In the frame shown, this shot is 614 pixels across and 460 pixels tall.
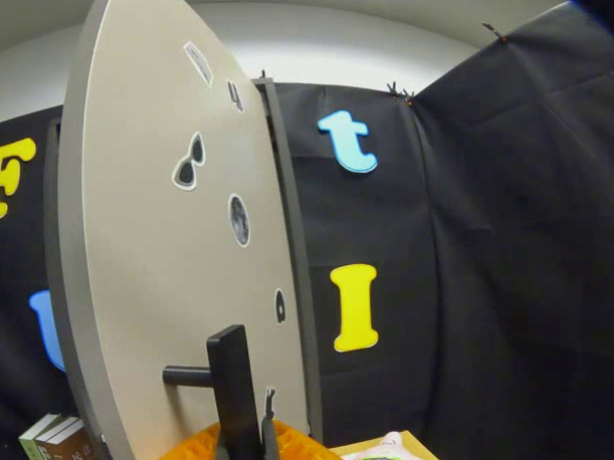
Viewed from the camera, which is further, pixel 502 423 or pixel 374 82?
pixel 374 82

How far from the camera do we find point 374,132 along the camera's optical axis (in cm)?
118.3

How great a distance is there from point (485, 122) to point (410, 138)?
365 mm

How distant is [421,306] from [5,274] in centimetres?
137.8

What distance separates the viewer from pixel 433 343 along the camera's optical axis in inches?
42.80

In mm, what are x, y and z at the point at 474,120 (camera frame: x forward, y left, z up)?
(938, -566, 435)

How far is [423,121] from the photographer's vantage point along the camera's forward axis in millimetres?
1206

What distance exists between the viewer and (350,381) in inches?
39.86

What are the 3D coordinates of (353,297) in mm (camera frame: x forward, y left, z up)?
(1059, -157, -250)

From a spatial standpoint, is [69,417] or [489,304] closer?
[69,417]

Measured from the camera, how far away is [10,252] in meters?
0.680

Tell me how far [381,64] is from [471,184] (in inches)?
31.37

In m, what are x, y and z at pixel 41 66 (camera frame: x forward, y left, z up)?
(0.920, 1.076, 0.923)

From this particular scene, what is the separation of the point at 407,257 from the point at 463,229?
9.28 inches

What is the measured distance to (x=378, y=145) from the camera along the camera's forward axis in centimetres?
117.3

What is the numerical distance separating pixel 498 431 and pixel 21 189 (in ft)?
5.818

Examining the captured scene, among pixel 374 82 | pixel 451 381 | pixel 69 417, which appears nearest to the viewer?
pixel 69 417

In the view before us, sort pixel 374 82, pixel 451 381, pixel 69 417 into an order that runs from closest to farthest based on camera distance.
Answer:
1. pixel 69 417
2. pixel 451 381
3. pixel 374 82

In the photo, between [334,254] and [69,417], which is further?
[334,254]

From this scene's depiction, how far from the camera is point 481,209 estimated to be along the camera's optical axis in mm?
976

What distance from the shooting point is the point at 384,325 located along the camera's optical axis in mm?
1065

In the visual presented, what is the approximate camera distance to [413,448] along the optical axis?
2.068 ft

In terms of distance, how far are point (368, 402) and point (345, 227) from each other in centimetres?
71.0
